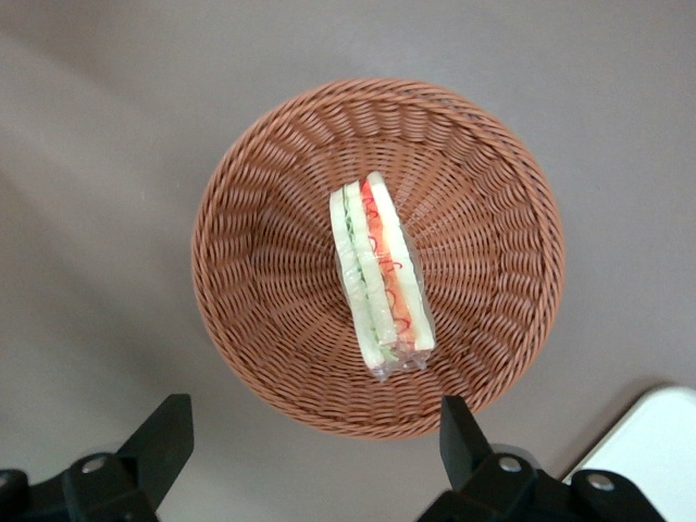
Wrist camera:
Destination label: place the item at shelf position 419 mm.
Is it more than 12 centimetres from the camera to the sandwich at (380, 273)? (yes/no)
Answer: Yes
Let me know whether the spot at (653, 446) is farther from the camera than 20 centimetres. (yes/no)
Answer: Yes
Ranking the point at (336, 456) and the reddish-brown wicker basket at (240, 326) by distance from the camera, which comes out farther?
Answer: The point at (336, 456)
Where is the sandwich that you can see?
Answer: The sandwich is in the round wicker basket.
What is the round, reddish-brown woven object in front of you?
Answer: It is a wicker basket.
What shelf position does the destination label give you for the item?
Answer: 419 mm
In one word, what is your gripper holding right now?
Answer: Nothing
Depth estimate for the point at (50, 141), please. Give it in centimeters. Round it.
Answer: 38 centimetres
